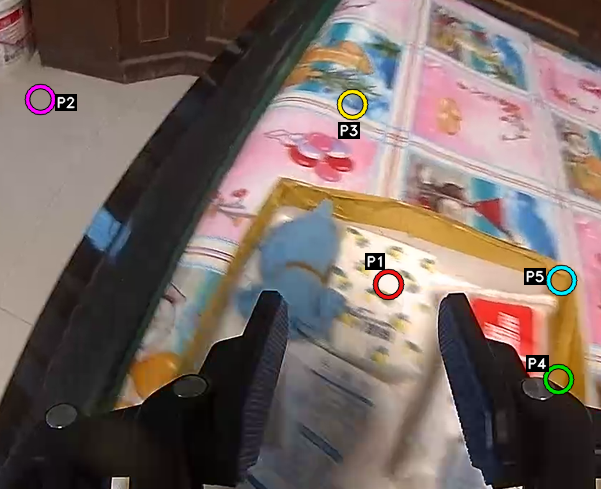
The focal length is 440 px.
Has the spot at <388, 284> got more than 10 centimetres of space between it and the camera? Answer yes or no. yes
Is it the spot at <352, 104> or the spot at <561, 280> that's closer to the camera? the spot at <561, 280>
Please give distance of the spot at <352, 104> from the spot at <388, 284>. 16.9 centimetres
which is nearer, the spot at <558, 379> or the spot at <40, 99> the spot at <558, 379>
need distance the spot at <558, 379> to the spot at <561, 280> 6.2 centimetres
